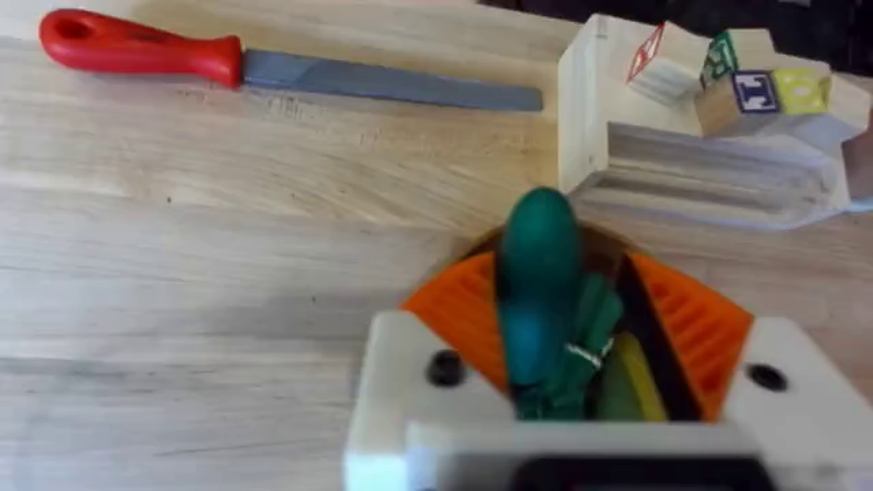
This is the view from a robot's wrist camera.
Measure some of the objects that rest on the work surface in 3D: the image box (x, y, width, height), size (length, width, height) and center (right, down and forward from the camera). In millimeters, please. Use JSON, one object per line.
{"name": "metal file red handle", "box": [40, 10, 203, 77], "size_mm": [101, 28, 33], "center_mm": [-168, -111, 295]}
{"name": "wooden box", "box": [559, 15, 291, 214], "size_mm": [181, 113, 54], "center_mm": [178, -79, 349]}

